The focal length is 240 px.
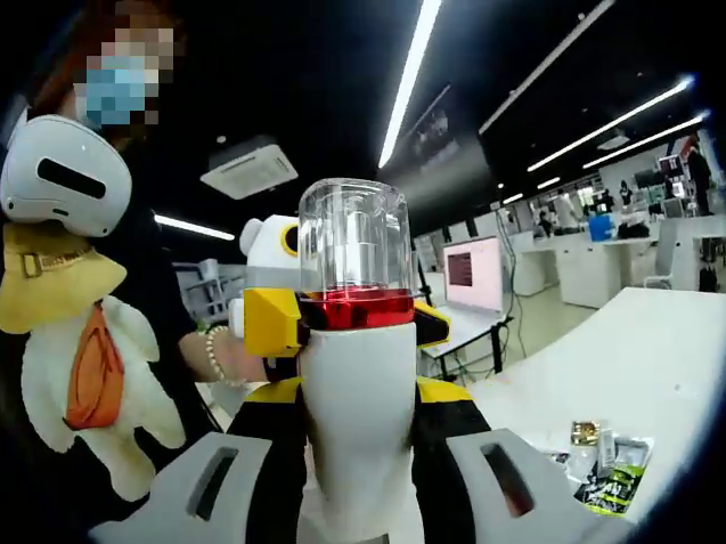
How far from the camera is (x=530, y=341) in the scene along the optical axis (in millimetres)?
1893

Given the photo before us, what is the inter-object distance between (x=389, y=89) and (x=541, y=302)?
3.247 m

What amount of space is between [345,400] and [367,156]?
11.792 feet

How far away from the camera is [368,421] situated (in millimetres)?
72

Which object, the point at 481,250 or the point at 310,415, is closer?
the point at 310,415

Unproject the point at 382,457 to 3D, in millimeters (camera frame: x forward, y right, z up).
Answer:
(73, 8, -72)

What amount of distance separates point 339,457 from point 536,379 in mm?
621

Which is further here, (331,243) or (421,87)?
(421,87)

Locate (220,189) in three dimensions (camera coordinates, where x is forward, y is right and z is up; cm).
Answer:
(252.2, -177.5, 103.4)

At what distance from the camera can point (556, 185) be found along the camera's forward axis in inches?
150.84

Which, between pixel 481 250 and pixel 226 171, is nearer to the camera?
pixel 481 250

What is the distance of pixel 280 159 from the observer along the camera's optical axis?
2.326 metres

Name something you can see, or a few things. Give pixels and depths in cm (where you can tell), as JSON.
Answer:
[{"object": "red collar", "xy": [353, 308], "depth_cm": 7.7}, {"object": "monitor", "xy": [471, 273], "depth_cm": 75.5}, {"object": "plush toy", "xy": [73, 341]}]

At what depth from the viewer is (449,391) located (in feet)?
0.288

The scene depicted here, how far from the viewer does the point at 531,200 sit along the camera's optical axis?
4343 mm

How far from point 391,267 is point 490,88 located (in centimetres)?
321.7

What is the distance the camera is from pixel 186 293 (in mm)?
4512

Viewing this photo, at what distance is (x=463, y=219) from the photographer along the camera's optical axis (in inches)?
24.06
